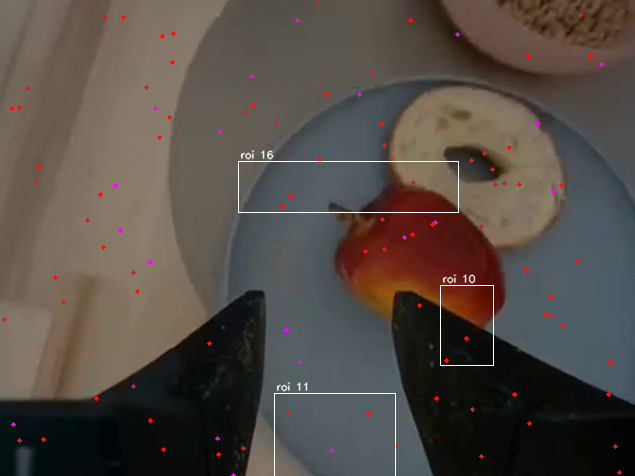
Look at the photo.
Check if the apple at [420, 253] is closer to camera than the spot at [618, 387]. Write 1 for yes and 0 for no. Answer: 1
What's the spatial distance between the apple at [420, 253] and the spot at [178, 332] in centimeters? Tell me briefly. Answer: About 15.0 cm, straight-line.
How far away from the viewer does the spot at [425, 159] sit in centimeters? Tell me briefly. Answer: Somewhere near 28.9 cm.
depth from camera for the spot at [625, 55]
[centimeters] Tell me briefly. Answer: Approximately 27.1 cm.
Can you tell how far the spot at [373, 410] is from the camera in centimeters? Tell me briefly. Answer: 27.6 cm.
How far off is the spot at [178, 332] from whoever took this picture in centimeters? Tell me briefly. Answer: 27.8 cm or so.
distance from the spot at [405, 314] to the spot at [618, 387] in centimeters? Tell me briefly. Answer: Close to 26.4 cm.
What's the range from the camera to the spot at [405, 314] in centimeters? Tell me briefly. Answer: 9.8 cm or so.
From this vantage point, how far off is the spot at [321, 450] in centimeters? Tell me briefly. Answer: Close to 26.3 cm.
